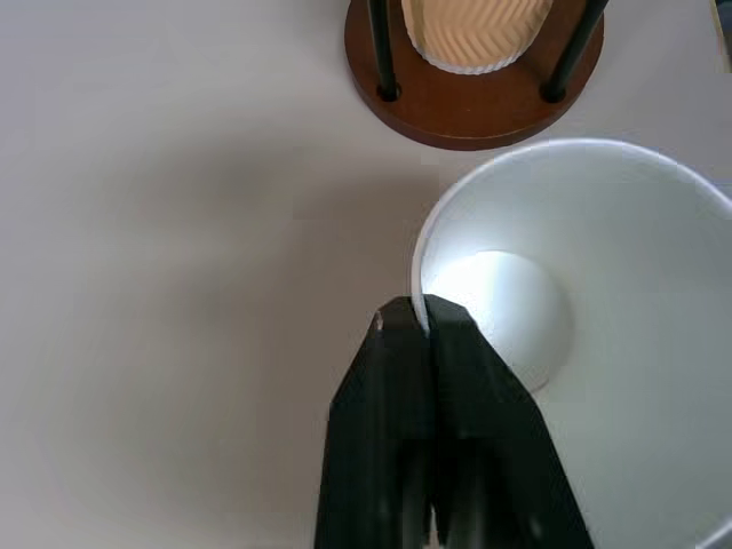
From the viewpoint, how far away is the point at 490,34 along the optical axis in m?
0.167

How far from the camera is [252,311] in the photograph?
0.591 feet

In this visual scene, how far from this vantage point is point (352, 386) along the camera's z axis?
67 millimetres

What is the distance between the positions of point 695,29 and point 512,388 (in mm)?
206

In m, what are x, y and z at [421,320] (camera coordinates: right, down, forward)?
(0.010, 0.008, 0.079)

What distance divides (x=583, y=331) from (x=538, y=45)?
125 millimetres

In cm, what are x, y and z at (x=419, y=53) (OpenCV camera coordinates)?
(2.3, -9.6, 19.3)

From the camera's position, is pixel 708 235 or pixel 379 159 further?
pixel 379 159

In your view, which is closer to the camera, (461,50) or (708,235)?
(708,235)

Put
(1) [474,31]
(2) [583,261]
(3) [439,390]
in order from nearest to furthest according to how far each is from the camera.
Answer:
(3) [439,390], (2) [583,261], (1) [474,31]

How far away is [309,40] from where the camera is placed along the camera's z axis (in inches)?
8.12

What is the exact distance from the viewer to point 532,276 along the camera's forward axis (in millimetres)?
146

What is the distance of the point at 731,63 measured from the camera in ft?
0.593

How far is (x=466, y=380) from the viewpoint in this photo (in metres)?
0.064

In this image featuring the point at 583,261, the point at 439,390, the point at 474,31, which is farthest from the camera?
the point at 474,31

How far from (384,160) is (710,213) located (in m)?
0.131

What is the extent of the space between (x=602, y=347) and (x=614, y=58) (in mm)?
133

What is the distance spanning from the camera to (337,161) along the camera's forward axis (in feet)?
0.636

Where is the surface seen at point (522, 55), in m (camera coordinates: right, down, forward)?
(0.066, -0.093, 0.188)

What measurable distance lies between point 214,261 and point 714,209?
16.5 centimetres

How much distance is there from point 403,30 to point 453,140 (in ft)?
0.185

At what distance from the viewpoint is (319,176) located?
19.3 cm

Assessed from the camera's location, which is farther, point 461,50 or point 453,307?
point 461,50
